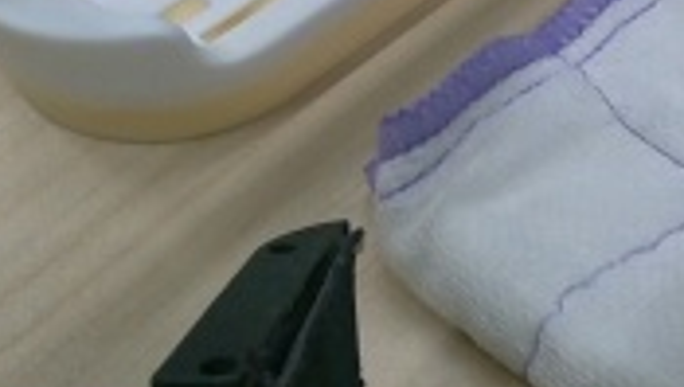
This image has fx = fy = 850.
From the camera's point of view, is the spot at [17, 295] more than 10 inches away?
Nope
From the camera's point of view, is the spot at [490, 107] more than 8 inches away?
Nope
From the camera's point of view, is the spot at [510, 64] more than 2.7 inches away?
Yep
From the camera's point of view, is the spot at [463, 130] more than 12 inches away?
Nope
From the camera's point of view, is the spot at [424, 279] more than 12 inches away?
Nope
From the camera's point of view, is the spot at [158, 1] more than 10 inches away?
Nope
Please report the distance between the lens and the spot at [431, 279]. [inches] Roughly is fine. Number only.
5
